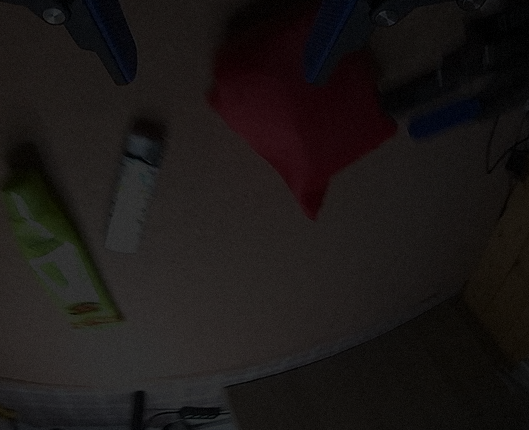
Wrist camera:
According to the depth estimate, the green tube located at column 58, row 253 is 0.17 m from the camera.
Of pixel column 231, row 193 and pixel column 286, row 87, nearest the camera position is pixel column 286, row 87.
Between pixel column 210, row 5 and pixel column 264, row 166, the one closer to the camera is pixel column 210, row 5.
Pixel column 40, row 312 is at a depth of 0.20 m.
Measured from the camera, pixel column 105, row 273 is 0.21 m away.
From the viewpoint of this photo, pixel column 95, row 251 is 0.20 m away.
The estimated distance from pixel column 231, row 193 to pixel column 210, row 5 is 0.13 m.
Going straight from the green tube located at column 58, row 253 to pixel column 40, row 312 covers 0.08 m.
